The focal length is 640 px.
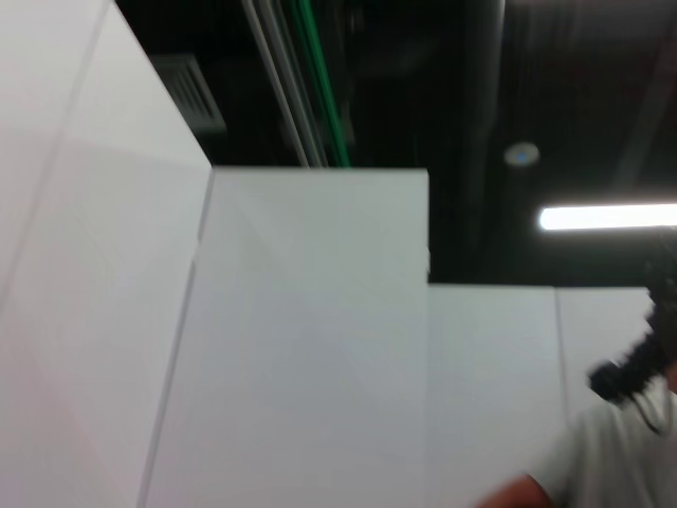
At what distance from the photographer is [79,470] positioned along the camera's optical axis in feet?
2.504

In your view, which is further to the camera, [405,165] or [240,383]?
[405,165]

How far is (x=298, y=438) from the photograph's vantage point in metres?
0.938

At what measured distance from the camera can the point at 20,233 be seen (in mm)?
664

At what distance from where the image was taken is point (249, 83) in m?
2.890

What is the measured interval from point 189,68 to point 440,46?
3.594 ft

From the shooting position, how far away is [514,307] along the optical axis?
5.291 ft

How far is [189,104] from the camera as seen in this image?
119.93 inches

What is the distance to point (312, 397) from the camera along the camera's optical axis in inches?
37.97

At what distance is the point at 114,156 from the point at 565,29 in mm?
2494

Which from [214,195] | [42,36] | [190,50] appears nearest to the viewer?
[42,36]

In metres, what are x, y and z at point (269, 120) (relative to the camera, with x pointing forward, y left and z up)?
(3.125, 0.302, 0.667)

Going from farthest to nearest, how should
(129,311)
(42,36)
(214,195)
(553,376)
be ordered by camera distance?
(553,376) → (214,195) → (129,311) → (42,36)

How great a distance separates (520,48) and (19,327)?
272.2 cm

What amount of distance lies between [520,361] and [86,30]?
3.563 feet

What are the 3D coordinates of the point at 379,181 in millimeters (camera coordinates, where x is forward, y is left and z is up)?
(1125, -83, 133)

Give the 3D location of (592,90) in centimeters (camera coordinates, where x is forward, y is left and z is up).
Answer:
(313.5, -125.9, 80.7)

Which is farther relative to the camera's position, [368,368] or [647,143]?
[647,143]

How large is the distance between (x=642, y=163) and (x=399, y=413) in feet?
10.504

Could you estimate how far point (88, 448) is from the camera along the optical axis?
78.2cm

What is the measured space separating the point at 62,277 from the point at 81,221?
2.96 inches

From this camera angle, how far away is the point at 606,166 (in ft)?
12.112

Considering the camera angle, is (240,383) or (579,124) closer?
(240,383)
